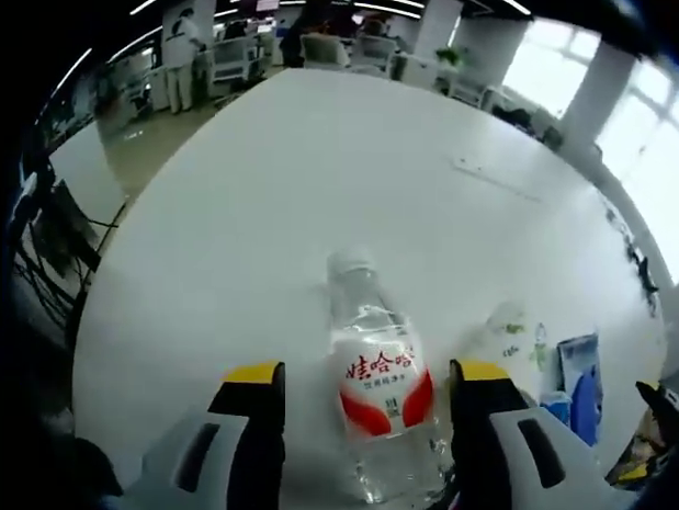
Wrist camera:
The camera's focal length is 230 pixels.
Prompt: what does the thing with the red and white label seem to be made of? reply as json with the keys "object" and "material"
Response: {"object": "bottle", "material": "clear plastic"}

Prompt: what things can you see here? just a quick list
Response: bottle, packets, white table, chairs, windows, person, gripper

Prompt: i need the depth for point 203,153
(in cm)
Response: Around 27.7 cm.

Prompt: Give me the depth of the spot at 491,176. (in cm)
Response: Around 33.5 cm.

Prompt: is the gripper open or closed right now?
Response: The gripper is open.

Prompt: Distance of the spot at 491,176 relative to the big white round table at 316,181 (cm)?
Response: Around 31.3 cm.

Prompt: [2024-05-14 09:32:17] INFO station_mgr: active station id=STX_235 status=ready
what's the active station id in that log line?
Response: STX_235

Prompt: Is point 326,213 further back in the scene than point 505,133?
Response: No.

